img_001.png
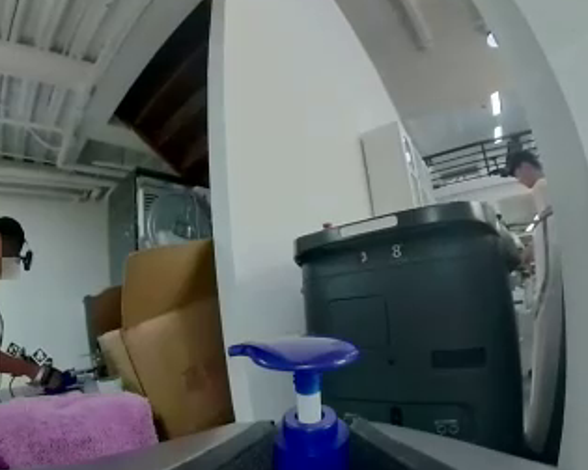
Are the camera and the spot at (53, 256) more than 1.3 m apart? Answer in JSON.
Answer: {"answer": true}
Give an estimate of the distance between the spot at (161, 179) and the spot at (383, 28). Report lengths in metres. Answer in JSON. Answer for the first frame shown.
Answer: {"answer_m": 4.95}
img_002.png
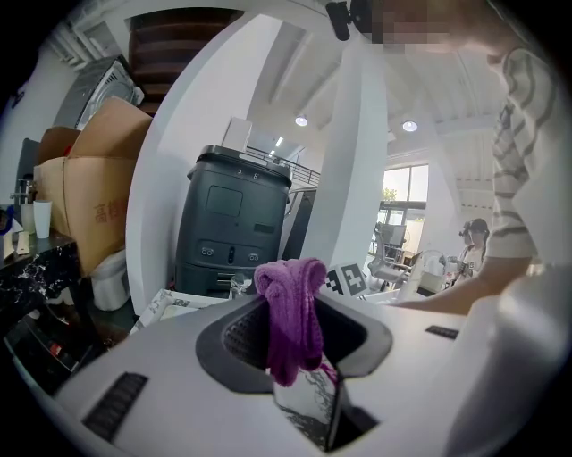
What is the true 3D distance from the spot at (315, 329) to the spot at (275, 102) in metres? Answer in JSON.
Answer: {"answer_m": 6.42}
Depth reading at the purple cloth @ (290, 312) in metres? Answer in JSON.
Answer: {"answer_m": 0.08}
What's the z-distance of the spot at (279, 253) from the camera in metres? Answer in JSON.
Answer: {"answer_m": 1.08}
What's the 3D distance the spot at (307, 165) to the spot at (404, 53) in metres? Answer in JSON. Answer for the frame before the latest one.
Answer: {"answer_m": 5.12}
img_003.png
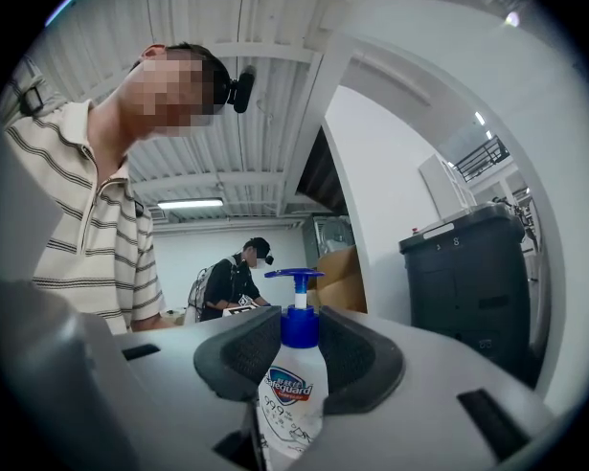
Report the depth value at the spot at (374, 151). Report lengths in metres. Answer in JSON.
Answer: {"answer_m": 1.10}
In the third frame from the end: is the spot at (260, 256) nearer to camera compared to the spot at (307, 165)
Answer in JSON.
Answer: {"answer": true}
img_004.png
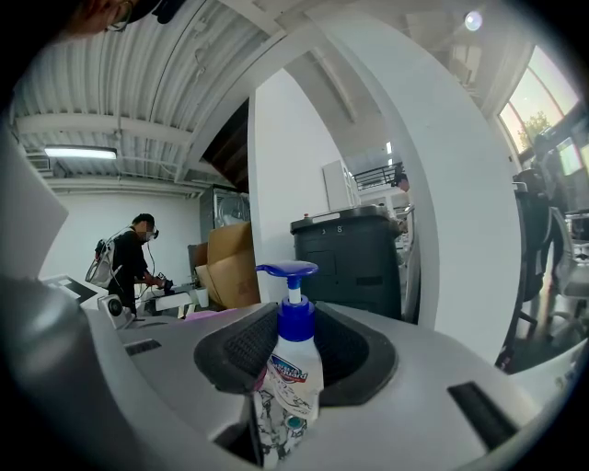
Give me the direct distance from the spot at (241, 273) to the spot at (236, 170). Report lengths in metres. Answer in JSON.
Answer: {"answer_m": 1.88}
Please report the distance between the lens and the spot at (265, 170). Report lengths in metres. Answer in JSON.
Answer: {"answer_m": 0.90}
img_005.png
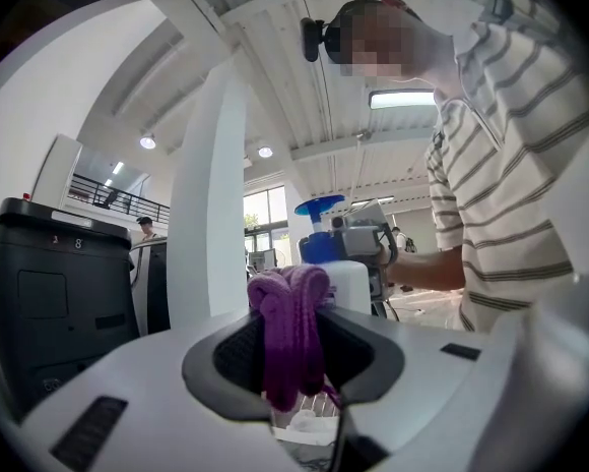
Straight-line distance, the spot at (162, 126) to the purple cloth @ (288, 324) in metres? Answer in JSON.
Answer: {"answer_m": 5.74}
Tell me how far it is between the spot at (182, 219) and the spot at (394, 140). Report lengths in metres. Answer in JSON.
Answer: {"answer_m": 2.66}
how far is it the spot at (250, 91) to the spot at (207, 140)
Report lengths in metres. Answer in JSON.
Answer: {"answer_m": 1.02}
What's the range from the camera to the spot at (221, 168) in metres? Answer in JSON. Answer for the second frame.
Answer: {"answer_m": 0.55}
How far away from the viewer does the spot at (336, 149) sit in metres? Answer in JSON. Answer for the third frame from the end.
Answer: {"answer_m": 1.01}
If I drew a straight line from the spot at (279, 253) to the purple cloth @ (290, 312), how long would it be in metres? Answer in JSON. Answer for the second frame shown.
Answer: {"answer_m": 1.01}
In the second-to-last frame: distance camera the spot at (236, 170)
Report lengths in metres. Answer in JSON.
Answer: {"answer_m": 2.09}
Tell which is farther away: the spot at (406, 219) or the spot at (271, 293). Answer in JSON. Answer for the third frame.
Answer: {"answer": "spot at (271, 293)"}
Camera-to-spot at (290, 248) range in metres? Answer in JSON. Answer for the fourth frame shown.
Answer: {"answer_m": 1.00}
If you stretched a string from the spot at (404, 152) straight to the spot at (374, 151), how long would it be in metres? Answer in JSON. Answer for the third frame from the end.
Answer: {"answer_m": 0.58}
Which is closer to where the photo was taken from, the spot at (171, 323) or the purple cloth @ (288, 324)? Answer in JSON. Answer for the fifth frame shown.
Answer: {"answer": "purple cloth @ (288, 324)"}
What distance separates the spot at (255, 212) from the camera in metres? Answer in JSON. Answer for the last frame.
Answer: {"answer_m": 6.23}
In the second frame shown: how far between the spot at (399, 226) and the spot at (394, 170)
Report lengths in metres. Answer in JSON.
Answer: {"answer_m": 4.13}
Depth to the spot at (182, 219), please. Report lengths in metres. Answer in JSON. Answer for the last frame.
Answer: {"answer_m": 0.47}
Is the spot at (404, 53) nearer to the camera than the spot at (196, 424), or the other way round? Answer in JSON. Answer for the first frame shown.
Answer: {"answer": "spot at (196, 424)"}
